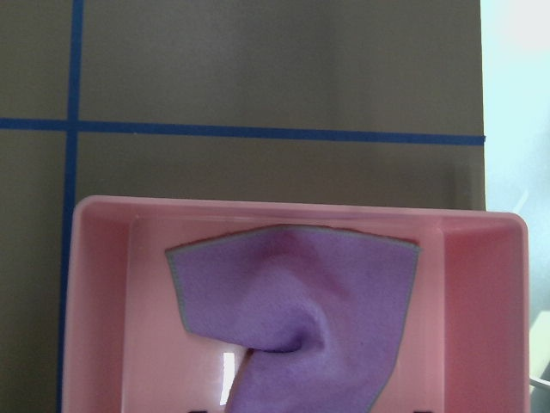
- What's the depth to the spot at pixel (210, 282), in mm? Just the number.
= 362
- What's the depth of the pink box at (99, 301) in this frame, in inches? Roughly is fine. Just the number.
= 12
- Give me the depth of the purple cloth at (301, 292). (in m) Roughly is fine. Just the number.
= 0.33
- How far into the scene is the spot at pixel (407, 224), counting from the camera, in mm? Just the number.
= 377
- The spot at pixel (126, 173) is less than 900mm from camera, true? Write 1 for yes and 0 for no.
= 1
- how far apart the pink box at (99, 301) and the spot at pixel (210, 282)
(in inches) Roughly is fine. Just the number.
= 4
